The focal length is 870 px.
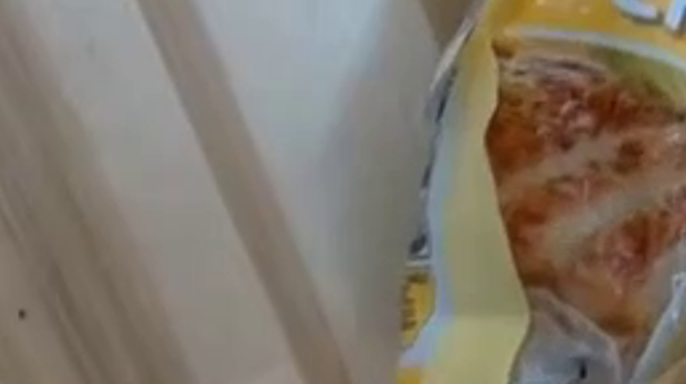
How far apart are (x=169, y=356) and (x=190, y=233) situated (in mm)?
20

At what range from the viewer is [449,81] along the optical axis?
120 millimetres

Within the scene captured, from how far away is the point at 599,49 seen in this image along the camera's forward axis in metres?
0.109

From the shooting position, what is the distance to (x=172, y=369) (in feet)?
0.452

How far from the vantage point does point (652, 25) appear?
4.26 inches

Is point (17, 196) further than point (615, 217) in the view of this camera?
Yes

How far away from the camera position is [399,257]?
0.481ft

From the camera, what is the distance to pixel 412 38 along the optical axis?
14.9 centimetres

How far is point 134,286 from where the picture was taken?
137 mm

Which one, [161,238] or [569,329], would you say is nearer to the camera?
[569,329]

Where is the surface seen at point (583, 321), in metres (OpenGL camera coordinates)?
(0.030, -0.016, -0.107)

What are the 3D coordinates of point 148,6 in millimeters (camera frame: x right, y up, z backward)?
(-30, 28, -140)

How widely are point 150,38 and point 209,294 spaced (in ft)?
0.135

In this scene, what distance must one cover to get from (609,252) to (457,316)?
21 mm

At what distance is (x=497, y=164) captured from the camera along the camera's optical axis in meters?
0.112

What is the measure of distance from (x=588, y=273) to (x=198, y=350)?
6.4 centimetres

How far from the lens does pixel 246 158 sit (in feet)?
0.467

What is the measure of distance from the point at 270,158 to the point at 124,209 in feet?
0.081

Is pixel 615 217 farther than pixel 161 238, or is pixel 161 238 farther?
pixel 161 238

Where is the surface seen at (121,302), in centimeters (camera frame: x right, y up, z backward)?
(-3.5, -1.8, -13.7)
